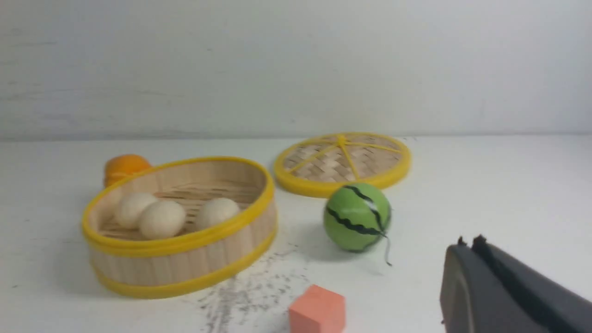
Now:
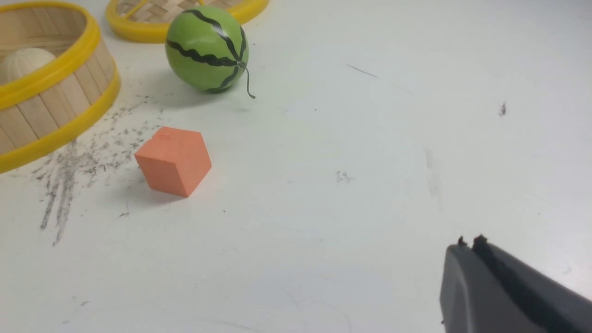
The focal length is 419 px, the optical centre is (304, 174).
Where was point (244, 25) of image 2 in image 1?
[387, 190]
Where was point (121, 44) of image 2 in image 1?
[281, 192]
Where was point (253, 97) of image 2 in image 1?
[390, 265]
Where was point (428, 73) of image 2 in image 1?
[571, 271]
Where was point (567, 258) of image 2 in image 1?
out of view
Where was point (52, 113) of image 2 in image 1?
[227, 252]
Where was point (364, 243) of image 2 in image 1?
out of view
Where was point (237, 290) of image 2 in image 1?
out of view
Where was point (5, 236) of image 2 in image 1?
out of view
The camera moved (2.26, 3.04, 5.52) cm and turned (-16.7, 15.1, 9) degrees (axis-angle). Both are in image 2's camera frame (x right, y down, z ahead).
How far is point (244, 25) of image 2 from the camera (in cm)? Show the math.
Match in image 1: (387, 190)
Lens distortion: small
Corrected for the turn = (387, 190) rotated by (16.7, -15.1, -9) degrees = (268, 61)
Disparity in y = 61 - 25 = 36 px
Pixels from centre = 61 - 174 = -113 px
Depth = (focal length * move down - pixels from centre * move ahead) / disparity = (419 * 3.04 - (-113) * 5.52) / 36 = (1273.76 - (-623.76)) / 36 = 1897.52 / 36 = 52.7 cm
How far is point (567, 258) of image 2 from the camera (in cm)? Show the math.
Match in image 1: out of view, so can't triangulate
Depth ~ 24.3 cm
